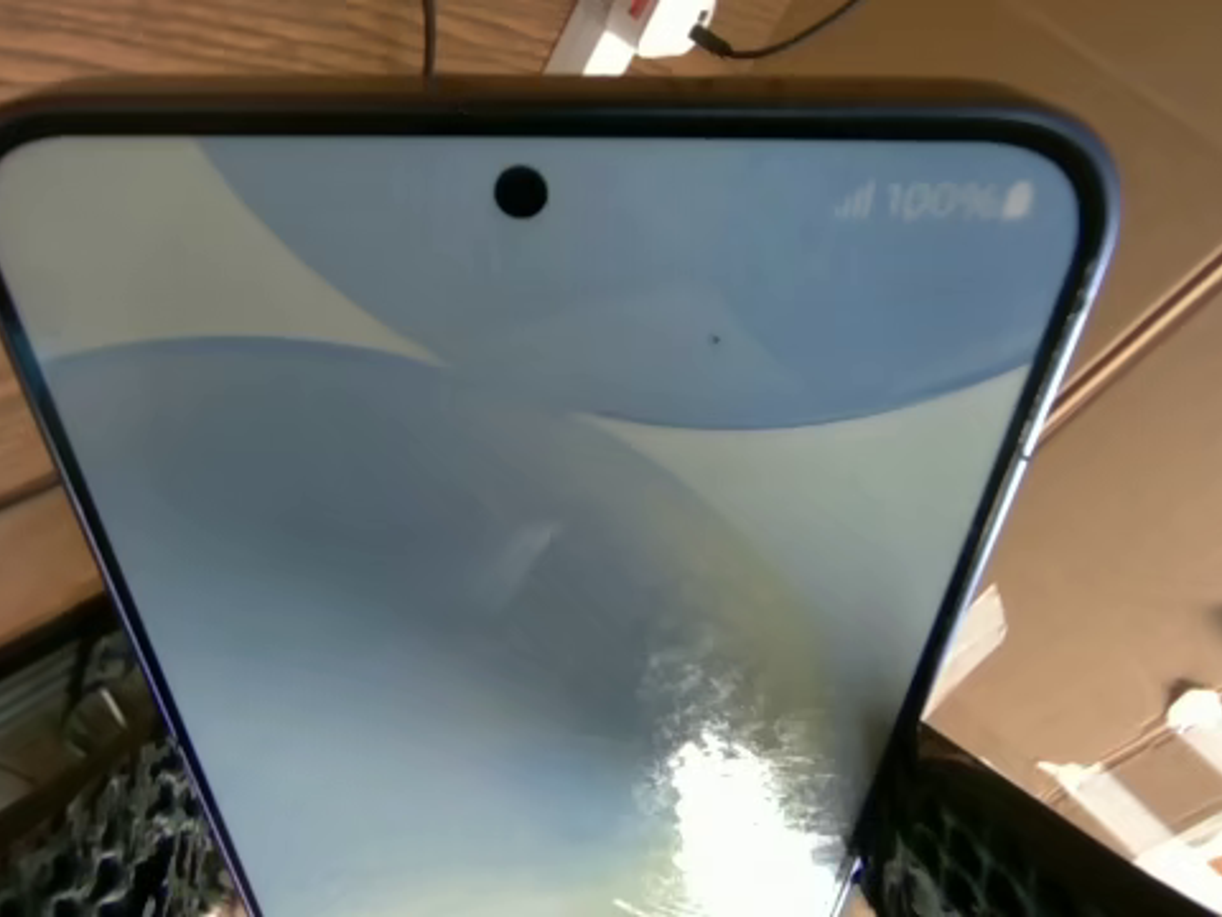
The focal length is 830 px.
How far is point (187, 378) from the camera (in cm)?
6.3
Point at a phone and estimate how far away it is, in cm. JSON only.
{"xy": [540, 373], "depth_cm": 6.2}
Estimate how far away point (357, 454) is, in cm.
6.6
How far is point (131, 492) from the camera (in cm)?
6.8
